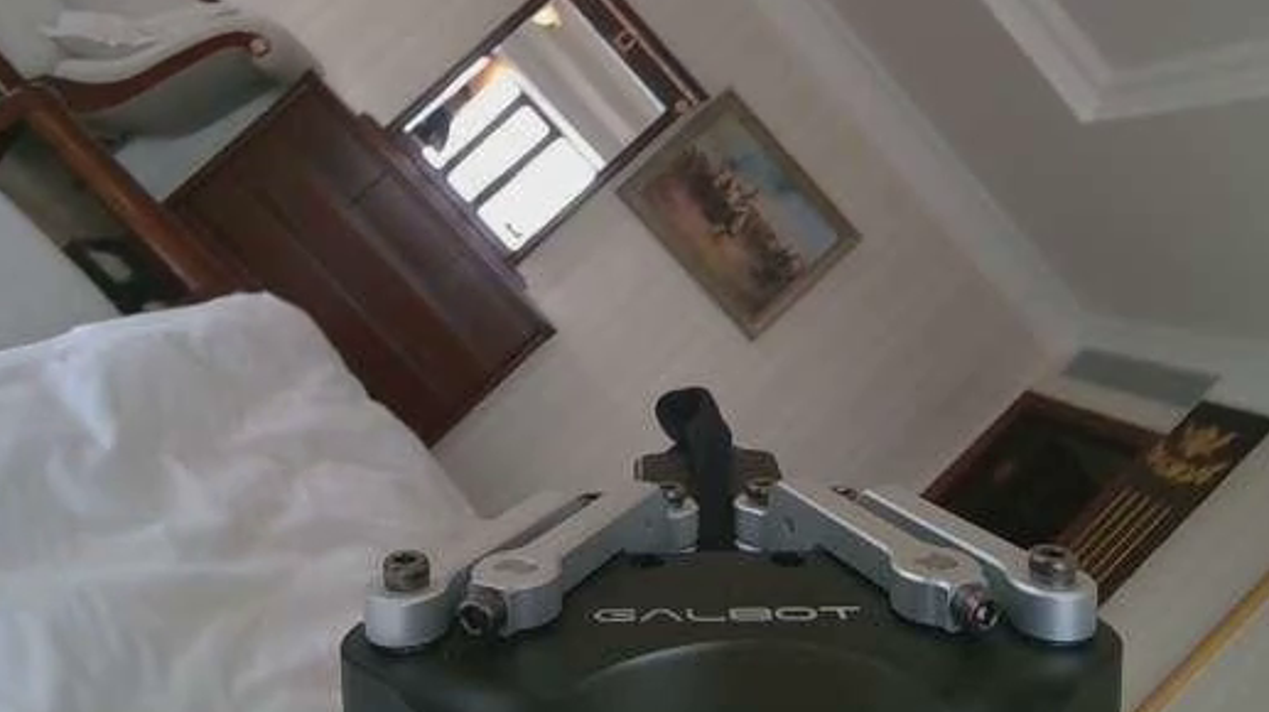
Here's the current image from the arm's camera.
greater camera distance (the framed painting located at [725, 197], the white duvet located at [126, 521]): the framed painting
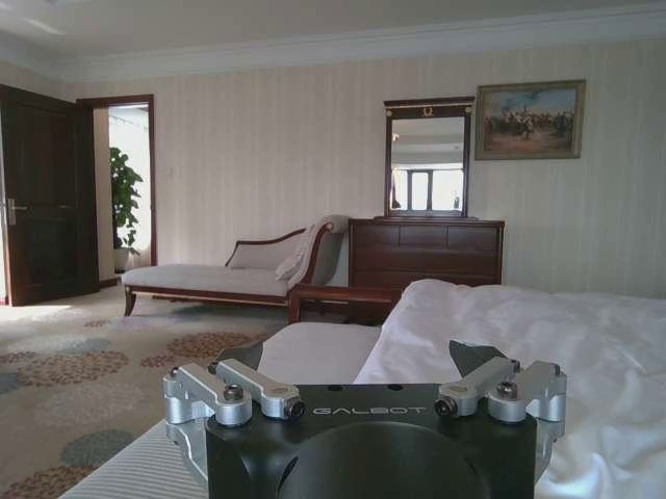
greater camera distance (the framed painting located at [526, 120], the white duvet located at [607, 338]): the framed painting
